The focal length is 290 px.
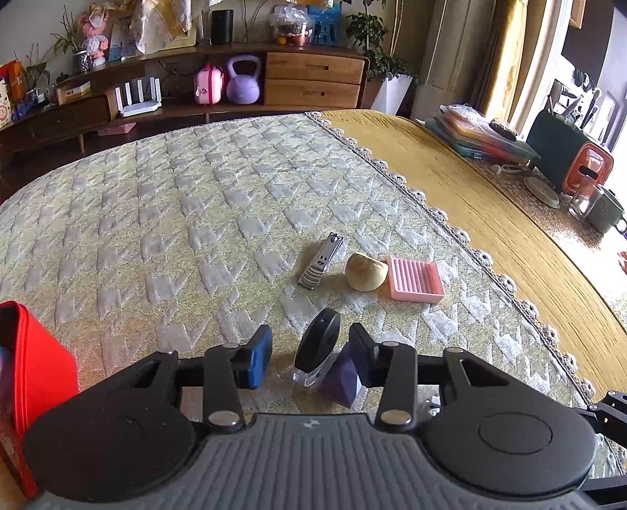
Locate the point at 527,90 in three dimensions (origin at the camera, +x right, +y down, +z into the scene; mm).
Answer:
(1184, -932, 1061)

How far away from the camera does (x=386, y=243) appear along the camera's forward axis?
0.833ft

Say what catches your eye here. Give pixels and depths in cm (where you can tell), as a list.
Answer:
- pink ridged soap dish (415, 278): 21.9 cm
- purple block (341, 378): 15.2 cm
- red box (35, 376)
- black lid (317, 351)
- yellow cloth (489, 212): 31.9 cm
- nail clipper (321, 265): 22.1 cm

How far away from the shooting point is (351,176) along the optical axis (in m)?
0.32

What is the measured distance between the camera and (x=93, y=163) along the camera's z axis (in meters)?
0.28

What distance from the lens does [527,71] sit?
3.193 ft

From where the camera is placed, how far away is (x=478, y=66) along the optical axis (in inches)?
45.19

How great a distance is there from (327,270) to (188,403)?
0.451 feet

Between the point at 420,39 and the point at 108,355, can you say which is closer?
the point at 108,355

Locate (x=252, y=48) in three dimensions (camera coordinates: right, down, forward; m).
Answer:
(-0.279, -1.041, 1.140)

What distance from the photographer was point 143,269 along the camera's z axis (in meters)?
0.20

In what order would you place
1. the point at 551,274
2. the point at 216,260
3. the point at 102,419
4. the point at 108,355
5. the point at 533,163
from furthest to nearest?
the point at 533,163, the point at 551,274, the point at 216,260, the point at 108,355, the point at 102,419

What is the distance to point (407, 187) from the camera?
32.5 centimetres

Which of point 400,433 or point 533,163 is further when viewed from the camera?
point 533,163

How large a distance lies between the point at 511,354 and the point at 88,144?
201.4 cm

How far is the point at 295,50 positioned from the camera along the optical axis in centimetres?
116.6

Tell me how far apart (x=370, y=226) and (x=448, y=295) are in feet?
0.31

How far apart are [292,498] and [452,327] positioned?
7.63 inches
